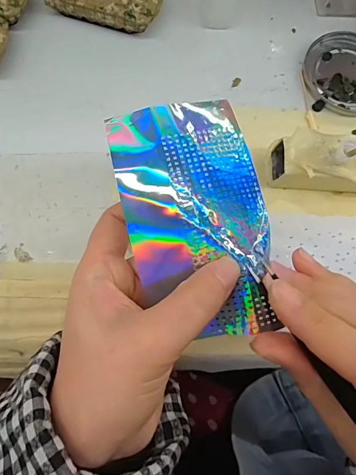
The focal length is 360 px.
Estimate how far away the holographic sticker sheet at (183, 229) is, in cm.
18.7
